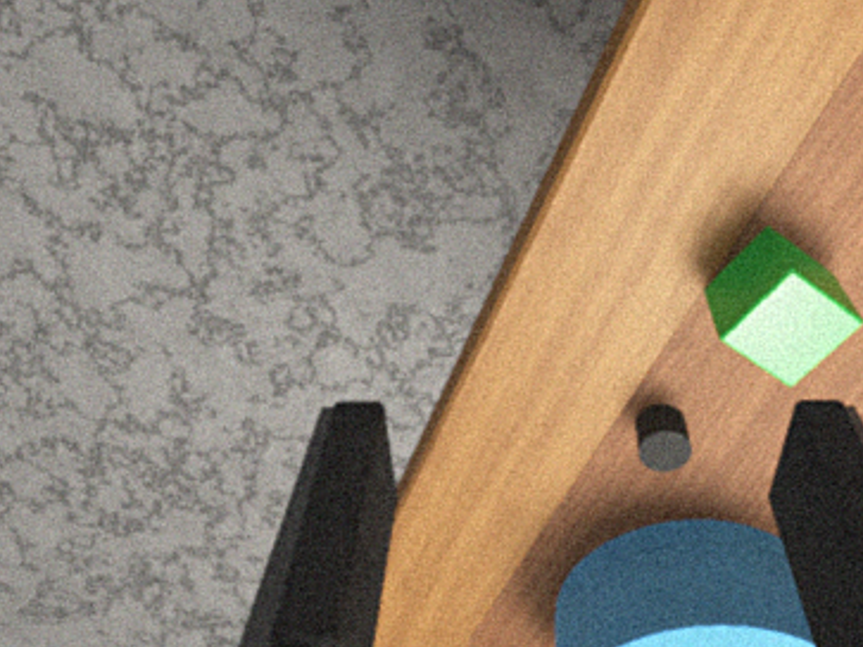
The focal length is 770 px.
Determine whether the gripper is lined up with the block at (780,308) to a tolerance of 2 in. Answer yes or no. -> No.
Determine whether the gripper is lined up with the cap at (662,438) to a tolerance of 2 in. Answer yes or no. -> No.
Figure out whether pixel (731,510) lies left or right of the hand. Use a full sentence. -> In this image, pixel (731,510) sits on the gripper's right.
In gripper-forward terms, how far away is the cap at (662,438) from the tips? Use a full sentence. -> The along-axis distance from the fingertips to the cap at (662,438) works out to 4.0 in.
